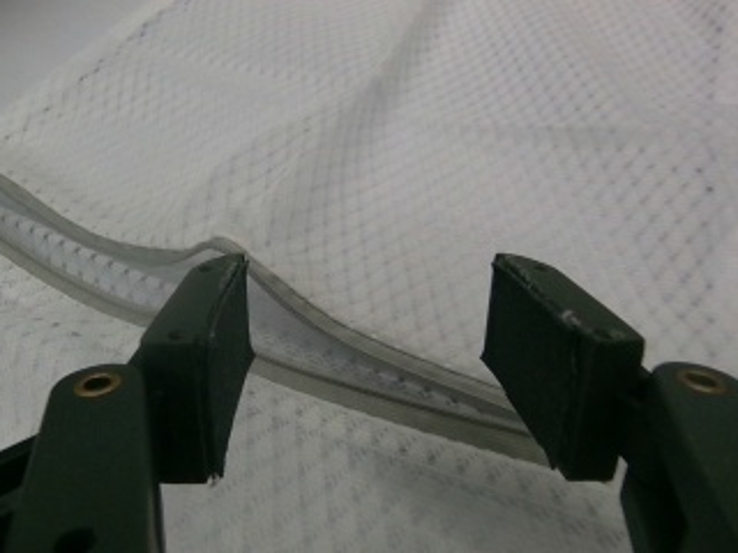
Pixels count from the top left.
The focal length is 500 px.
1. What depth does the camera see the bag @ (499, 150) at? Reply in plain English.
The depth is 7.4 inches.
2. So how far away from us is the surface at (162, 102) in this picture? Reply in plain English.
It's roughly 8.3 inches from the lens.
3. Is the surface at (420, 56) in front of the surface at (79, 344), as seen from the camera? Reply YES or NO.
NO
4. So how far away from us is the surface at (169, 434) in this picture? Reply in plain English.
Around 2.8 inches.
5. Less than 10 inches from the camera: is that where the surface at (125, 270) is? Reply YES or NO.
YES
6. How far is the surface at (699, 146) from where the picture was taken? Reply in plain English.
Its depth is about 7.4 inches.
